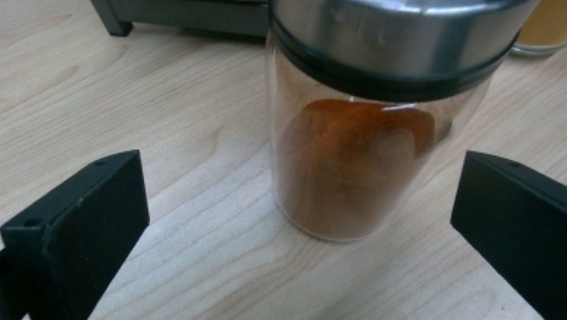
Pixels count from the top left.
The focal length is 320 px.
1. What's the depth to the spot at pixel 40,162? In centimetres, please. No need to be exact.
I'd estimate 16 centimetres.
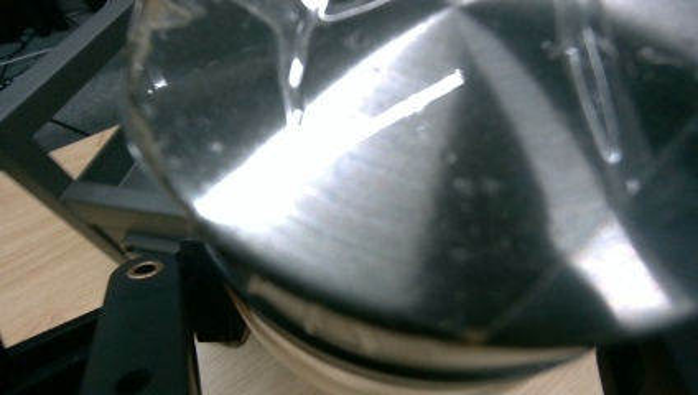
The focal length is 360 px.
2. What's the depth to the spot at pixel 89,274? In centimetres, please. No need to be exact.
I'd estimate 26 centimetres.
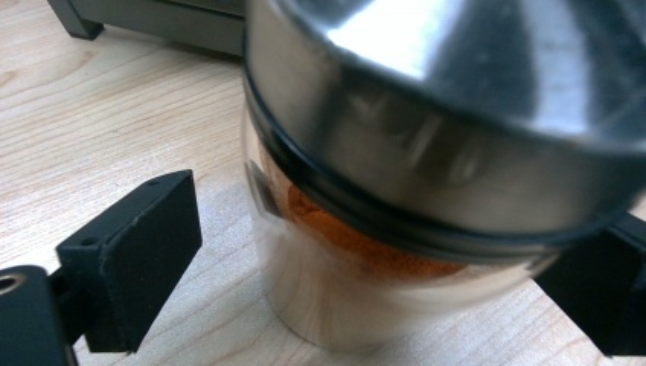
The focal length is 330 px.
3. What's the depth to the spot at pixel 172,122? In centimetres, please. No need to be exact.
I'd estimate 15 centimetres.
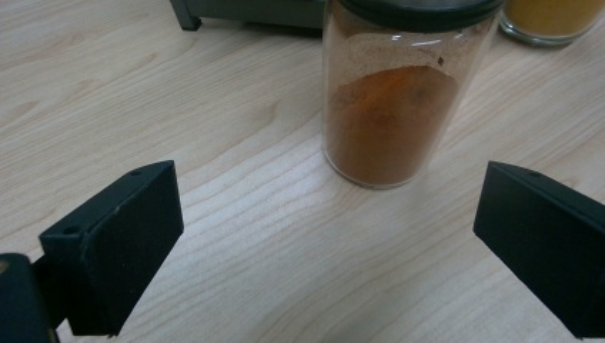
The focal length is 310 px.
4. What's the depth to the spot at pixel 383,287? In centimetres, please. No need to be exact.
I'd estimate 14 centimetres.
